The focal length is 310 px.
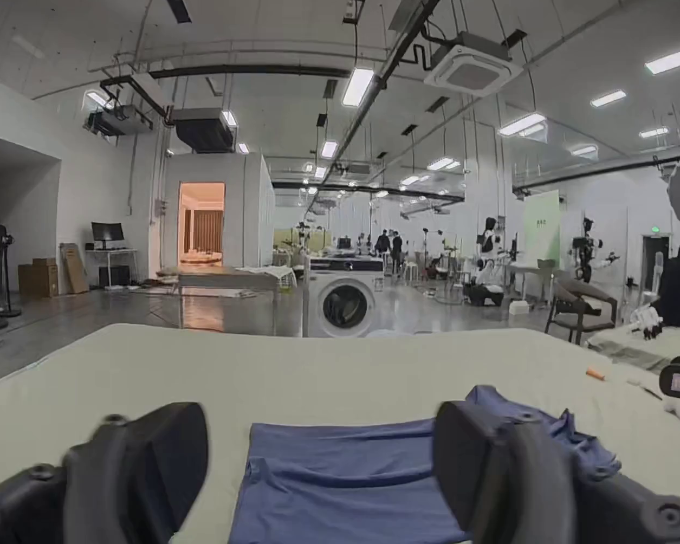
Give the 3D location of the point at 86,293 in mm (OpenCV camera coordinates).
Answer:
(-4549, 410, 4282)

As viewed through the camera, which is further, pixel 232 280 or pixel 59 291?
pixel 59 291

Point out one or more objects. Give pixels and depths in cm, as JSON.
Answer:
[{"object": "shirt", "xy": [337, 487], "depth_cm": 41.1}]

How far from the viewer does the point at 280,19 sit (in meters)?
4.584

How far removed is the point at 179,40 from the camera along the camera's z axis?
15.518ft

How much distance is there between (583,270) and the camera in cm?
376.6

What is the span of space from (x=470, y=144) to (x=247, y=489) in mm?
8691

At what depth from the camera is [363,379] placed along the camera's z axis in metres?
0.859

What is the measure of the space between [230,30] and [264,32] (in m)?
0.718

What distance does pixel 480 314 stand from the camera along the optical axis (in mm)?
4519

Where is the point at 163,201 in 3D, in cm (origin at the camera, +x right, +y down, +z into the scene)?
(-418.1, -167.3, 637.5)

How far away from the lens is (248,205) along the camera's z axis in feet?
22.879

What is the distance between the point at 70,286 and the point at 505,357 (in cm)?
603.2

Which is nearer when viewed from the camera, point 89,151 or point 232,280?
point 232,280

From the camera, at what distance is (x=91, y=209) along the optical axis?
181.74 inches

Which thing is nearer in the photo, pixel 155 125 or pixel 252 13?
pixel 252 13

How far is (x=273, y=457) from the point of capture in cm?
47.0

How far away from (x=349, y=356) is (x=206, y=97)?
9.106 m
